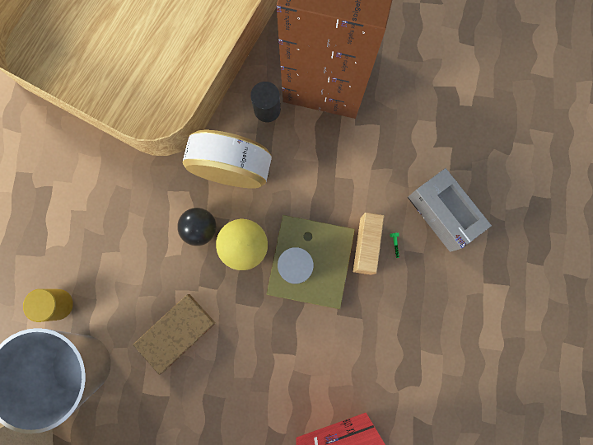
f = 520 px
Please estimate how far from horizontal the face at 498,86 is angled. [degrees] 0
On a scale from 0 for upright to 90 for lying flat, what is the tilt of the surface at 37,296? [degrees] 90
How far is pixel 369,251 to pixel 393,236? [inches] 2
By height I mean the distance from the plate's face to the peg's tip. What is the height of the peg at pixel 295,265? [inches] 1
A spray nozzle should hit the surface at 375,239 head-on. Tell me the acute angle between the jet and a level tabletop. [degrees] 90
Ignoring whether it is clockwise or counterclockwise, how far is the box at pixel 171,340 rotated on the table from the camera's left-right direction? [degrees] 43
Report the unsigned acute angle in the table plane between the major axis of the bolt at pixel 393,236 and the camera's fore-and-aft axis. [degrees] 7
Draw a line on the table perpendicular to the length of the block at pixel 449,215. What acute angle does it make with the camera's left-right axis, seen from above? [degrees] 37
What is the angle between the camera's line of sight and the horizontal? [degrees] 82
